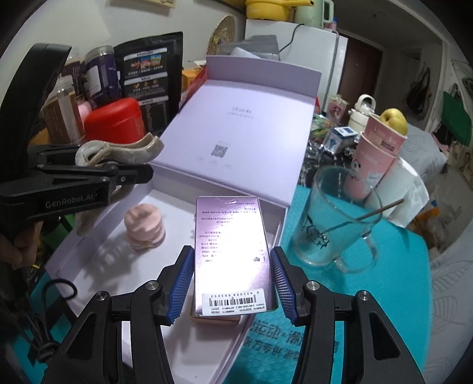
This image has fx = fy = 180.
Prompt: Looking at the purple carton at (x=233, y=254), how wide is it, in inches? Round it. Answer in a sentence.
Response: The width across the purple carton at (x=233, y=254) works out to 2in.

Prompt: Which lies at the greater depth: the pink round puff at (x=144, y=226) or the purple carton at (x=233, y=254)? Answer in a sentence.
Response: In terms of distance to the camera, between the pink round puff at (x=144, y=226) and the purple carton at (x=233, y=254) the larger belongs to the pink round puff.

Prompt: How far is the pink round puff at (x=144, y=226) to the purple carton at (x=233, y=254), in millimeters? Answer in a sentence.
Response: The vector from the pink round puff at (x=144, y=226) to the purple carton at (x=233, y=254) has a length of 134mm.

